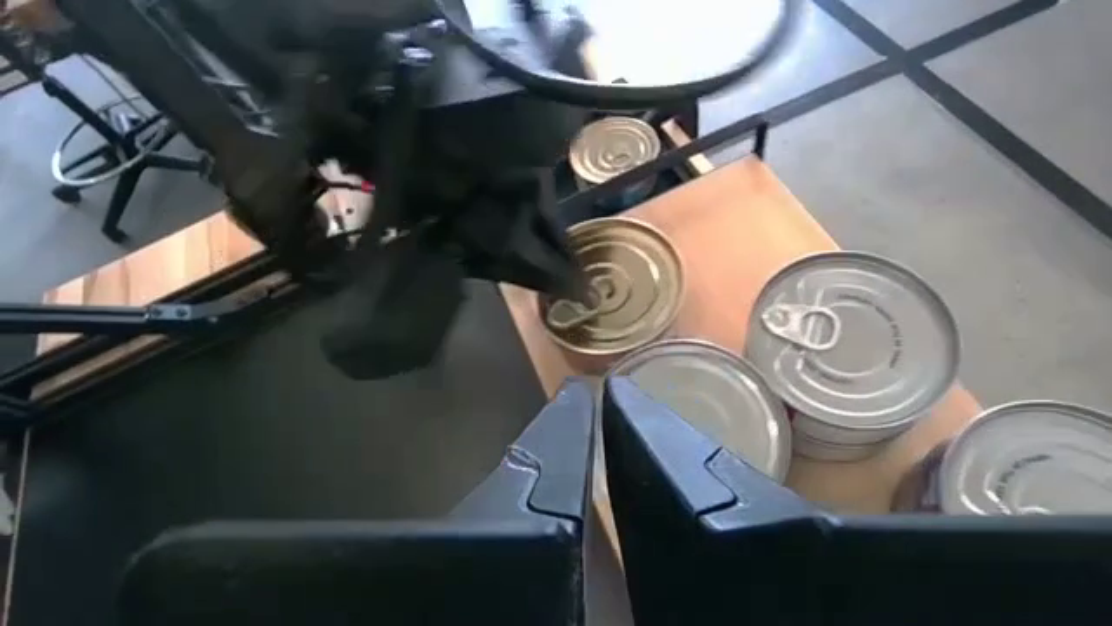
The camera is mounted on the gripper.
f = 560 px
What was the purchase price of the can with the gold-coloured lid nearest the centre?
The photo cannot show this.
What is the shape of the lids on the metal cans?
The lids of the cans are circular.
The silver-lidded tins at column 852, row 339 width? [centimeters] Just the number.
8.7
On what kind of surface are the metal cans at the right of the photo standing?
A light wooden surface
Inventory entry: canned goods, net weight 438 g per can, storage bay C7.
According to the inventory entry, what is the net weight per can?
438 g
